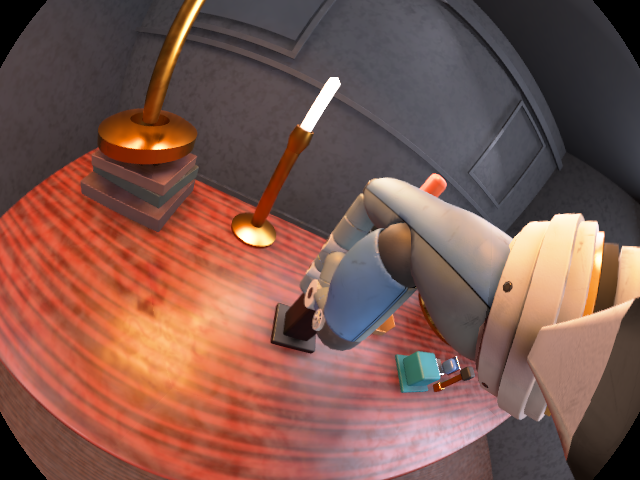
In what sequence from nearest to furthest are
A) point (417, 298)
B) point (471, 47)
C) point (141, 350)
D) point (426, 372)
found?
point (141, 350) < point (426, 372) < point (417, 298) < point (471, 47)

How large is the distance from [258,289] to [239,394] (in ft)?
0.816

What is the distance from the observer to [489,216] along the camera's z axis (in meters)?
2.095

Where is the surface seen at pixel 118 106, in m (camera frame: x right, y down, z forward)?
(-2.097, -1.389, 1.267)

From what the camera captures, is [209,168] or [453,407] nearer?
[453,407]

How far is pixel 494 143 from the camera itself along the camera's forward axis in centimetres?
147.9

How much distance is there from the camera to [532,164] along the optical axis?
1528 millimetres

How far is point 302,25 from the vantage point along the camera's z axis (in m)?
1.031

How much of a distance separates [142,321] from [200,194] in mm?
438

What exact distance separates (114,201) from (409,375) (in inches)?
34.93

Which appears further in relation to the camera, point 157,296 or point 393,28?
point 393,28

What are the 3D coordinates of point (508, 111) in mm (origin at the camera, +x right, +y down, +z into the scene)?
(1871, -1276, 1323)

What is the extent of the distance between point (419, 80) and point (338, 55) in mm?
680

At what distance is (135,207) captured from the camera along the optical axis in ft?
1.264

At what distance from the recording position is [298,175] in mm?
1888

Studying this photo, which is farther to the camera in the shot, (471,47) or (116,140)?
(471,47)

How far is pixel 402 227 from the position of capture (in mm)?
114

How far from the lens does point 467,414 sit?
478mm

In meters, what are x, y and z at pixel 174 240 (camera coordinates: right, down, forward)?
(-0.352, 0.001, 0.449)

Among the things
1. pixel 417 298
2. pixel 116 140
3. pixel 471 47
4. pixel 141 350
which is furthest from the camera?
pixel 471 47

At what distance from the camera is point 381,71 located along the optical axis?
4.283 feet

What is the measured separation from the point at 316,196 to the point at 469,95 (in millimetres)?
1762

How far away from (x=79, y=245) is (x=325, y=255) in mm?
536
